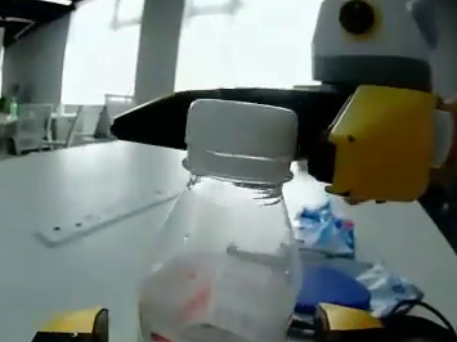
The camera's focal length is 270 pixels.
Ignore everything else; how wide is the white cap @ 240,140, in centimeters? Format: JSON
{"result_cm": 2.0}

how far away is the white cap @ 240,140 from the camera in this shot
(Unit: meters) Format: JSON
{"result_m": 0.069}

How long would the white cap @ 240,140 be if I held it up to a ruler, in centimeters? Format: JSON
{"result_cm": 3.1}

